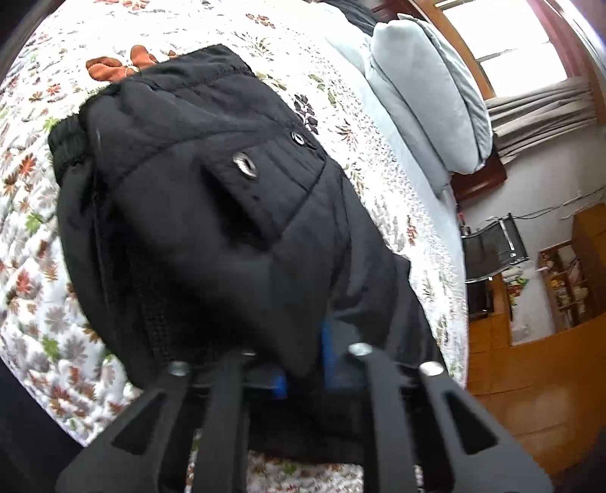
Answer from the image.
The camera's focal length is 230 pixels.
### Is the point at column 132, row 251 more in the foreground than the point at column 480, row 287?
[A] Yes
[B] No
A

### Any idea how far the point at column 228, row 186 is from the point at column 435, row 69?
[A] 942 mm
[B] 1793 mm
A

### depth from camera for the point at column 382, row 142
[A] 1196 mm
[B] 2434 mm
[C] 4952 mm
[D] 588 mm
D

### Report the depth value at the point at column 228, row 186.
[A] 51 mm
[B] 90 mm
B

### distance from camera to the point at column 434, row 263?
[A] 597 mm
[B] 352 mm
A

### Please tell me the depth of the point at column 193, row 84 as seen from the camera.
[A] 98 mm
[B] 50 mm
A

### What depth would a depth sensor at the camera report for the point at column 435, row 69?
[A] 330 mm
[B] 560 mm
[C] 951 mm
B

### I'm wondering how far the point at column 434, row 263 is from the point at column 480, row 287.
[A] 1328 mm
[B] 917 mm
A

